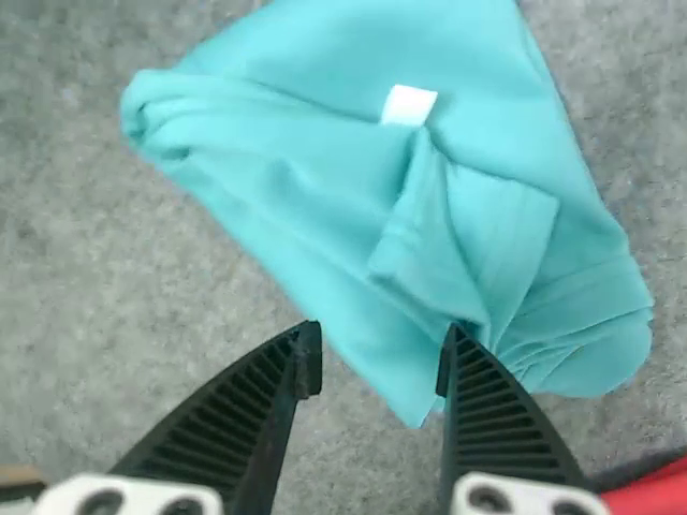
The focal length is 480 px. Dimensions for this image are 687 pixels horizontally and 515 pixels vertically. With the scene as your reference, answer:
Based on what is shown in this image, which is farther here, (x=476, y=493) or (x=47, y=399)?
(x=47, y=399)

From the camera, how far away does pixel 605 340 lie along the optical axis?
0.175 metres

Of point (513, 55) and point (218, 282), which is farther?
point (218, 282)

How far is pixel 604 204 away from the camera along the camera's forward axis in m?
0.201

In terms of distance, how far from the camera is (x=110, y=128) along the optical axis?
6.84 inches

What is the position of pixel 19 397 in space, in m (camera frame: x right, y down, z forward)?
(-0.142, 0.059, 0.205)

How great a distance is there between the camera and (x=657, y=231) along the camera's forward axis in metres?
0.207

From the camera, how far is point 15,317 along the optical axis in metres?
0.193

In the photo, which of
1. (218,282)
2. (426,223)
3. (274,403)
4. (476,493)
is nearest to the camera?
(476,493)

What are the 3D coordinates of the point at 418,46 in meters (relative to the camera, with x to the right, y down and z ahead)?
(0.021, -0.069, 0.158)

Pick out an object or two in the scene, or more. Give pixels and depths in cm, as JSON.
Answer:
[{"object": "teal shirt", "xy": [376, 193], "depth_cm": 14.9}, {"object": "small white label", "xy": [409, 103], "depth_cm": 16.4}]

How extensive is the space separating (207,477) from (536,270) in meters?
0.127

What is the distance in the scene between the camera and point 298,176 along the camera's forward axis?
147 mm

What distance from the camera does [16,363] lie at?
200 mm

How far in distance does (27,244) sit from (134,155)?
0.181ft

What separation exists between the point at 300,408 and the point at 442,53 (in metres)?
0.157

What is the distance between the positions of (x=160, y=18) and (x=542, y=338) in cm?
17.2

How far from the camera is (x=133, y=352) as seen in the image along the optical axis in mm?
203
